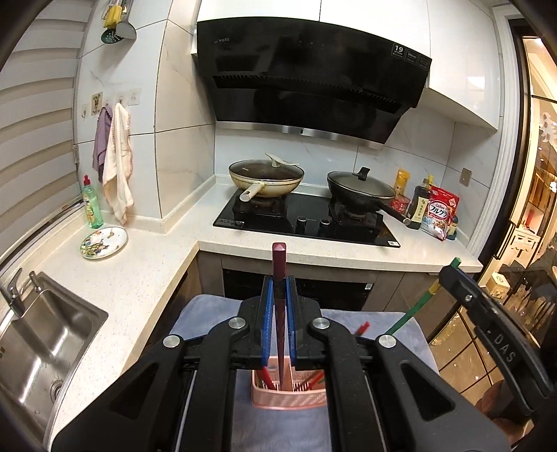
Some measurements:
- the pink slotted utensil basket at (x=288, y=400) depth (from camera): 274 mm.
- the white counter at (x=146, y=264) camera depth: 546 mm.
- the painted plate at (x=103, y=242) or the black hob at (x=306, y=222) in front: The painted plate.
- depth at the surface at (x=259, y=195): 844 mm.
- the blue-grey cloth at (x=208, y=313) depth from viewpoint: 507 mm.
